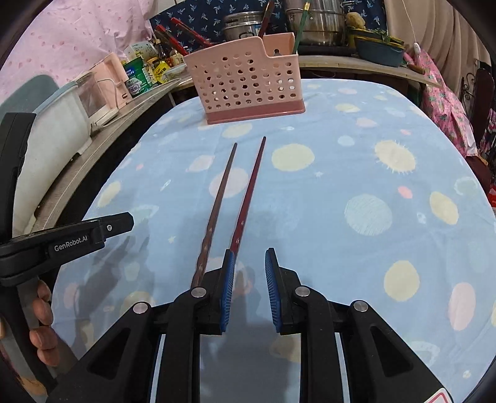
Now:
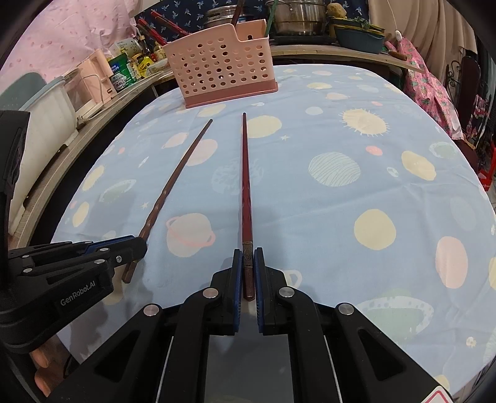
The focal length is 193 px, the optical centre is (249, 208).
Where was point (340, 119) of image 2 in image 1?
[372, 153]
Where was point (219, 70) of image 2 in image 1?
[244, 86]
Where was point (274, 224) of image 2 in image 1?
[311, 276]
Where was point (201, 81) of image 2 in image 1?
[225, 97]
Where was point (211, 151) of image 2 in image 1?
[242, 183]
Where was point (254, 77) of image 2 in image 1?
[282, 96]
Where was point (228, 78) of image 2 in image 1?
[254, 96]
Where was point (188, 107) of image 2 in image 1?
[211, 123]
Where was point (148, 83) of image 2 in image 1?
[165, 91]
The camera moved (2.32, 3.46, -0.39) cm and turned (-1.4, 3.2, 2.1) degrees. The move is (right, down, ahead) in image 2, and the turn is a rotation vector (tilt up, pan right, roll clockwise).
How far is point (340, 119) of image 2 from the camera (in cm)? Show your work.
Match in image 1: (372, 153)
Lens distortion: too large to triangulate
Depth by eye ≈ 20.9 cm
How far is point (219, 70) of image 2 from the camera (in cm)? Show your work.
Match in image 1: (244, 86)
Lens distortion: too large to triangulate
Depth by eye ≈ 27.3 cm
